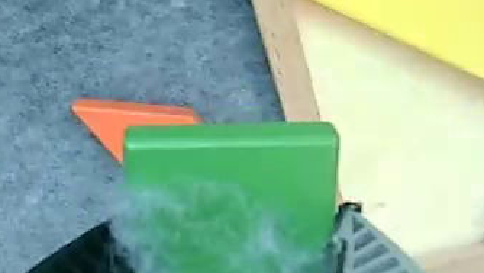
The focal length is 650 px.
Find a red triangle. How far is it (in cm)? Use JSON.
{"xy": [106, 116], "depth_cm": 17.9}
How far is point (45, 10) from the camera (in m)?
0.18
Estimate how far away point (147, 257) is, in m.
0.12
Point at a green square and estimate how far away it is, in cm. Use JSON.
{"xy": [225, 225], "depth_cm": 11.4}
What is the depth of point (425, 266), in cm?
19.7
